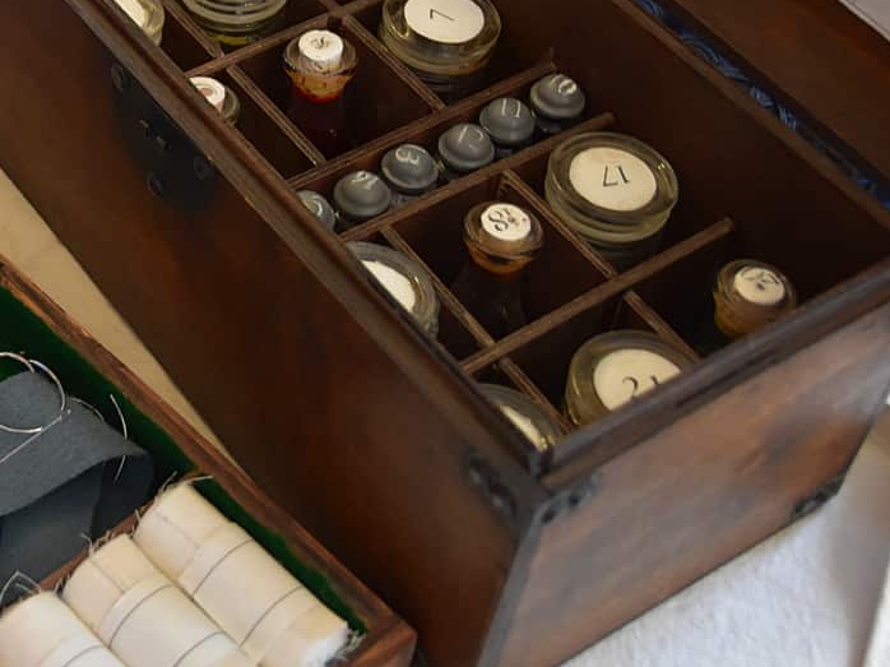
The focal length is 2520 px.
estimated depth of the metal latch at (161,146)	93.6 cm
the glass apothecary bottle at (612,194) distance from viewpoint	95.7 cm
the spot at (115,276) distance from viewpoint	102.1 cm
